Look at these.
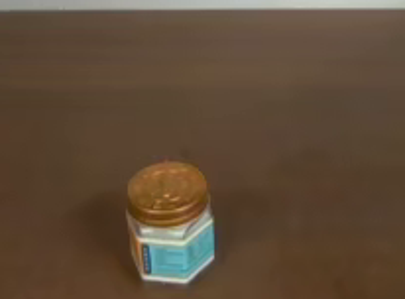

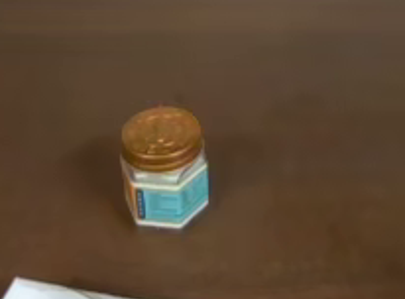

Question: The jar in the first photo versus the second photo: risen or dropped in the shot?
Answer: dropped

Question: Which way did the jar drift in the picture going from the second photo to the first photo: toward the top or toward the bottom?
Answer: toward the bottom

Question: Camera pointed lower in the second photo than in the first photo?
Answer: yes

